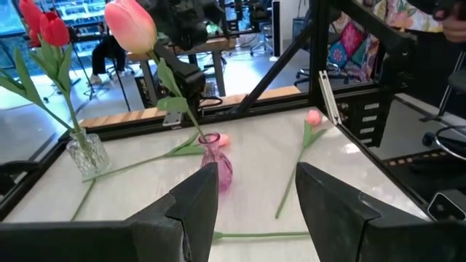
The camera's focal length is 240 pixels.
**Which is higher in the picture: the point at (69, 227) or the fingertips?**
the fingertips

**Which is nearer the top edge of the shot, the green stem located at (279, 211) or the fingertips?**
the fingertips

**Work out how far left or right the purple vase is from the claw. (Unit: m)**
left 0.05

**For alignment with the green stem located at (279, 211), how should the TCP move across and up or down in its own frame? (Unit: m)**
right 0.06, down 0.20

